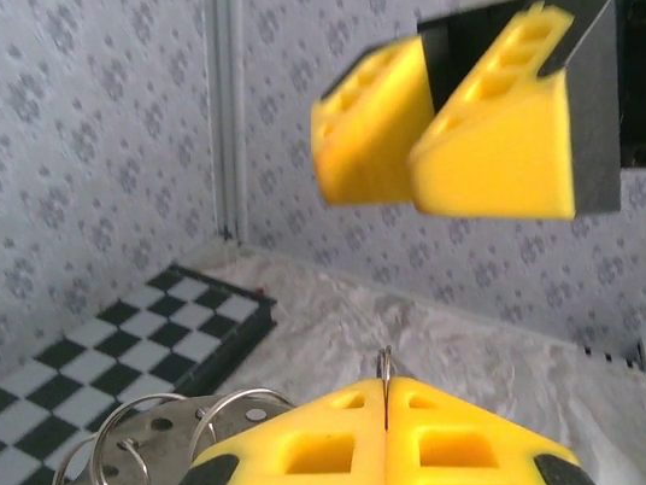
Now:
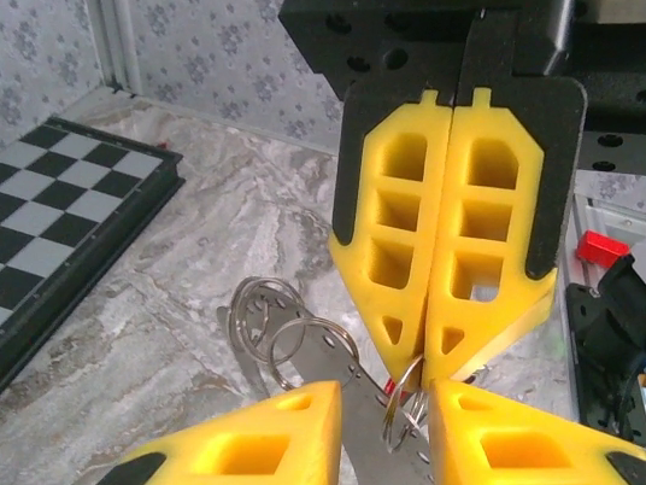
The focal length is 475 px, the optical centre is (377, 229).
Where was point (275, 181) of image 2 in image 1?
[359, 326]
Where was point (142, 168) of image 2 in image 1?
[241, 311]
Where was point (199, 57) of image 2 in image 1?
[298, 211]
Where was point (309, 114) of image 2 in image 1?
[393, 261]
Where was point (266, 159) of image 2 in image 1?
[352, 305]
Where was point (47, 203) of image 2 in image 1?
[158, 341]
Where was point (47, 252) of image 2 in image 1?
[152, 388]
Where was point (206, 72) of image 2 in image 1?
[304, 224]
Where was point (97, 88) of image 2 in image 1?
[211, 237]
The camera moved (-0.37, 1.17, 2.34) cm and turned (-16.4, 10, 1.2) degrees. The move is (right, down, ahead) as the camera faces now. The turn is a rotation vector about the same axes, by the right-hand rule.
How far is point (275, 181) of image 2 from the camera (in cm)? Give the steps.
Same point in image 1: (359, 326)
Lens distortion: small
With the camera's turn undone = (359, 326) rotated by (16.4, -10, -1.2) degrees = (276, 190)
Parallax in y = 190 - 181 = 9 px, too small to triangulate
Estimated depth ~ 65.3 cm
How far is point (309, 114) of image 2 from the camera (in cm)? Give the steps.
Same point in image 1: (393, 261)
Lens distortion: small
With the camera's turn undone = (393, 261) rotated by (16.4, -10, -1.2) degrees = (308, 123)
Parallax in y = 123 - 114 = 9 px, too small to triangulate
Estimated depth ~ 78.0 cm
